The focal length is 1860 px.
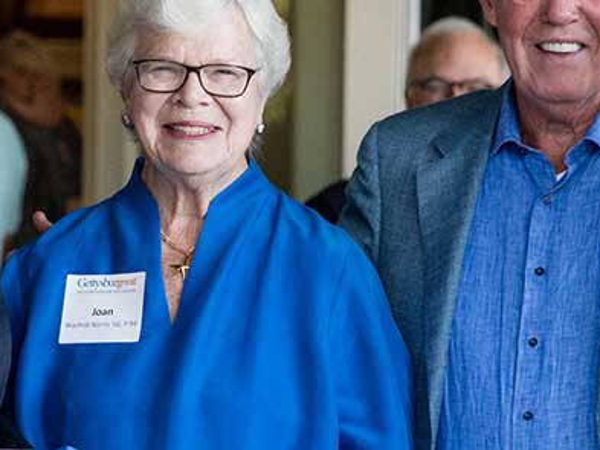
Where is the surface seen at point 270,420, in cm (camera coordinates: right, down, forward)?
(-4, 27, 255)

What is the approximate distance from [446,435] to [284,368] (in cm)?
30

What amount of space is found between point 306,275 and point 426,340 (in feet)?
0.82

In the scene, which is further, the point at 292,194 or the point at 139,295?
the point at 292,194

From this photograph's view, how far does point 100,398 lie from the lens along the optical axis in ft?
8.44

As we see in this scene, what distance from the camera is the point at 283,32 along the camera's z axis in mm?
2738

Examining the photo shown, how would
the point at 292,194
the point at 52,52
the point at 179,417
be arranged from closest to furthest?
the point at 179,417, the point at 292,194, the point at 52,52

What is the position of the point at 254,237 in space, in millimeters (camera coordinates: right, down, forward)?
(-66, 18, 2675)

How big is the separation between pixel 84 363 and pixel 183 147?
0.34 metres

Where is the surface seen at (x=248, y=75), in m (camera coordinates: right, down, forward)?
(-0.07, -0.21, 2.66)

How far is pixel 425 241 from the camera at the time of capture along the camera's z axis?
113 inches

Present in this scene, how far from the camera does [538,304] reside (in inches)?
108

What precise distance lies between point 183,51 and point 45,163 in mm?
4450

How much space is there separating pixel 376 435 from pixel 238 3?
647 mm

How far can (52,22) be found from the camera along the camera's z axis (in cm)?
919

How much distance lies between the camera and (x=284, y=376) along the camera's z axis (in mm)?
2586

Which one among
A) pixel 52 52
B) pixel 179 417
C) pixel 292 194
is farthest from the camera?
pixel 52 52

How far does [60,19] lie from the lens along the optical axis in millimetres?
9217

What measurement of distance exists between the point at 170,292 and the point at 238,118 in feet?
0.88

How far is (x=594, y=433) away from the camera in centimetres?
266

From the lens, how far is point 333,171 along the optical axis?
6.17m

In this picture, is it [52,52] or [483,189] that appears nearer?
[483,189]
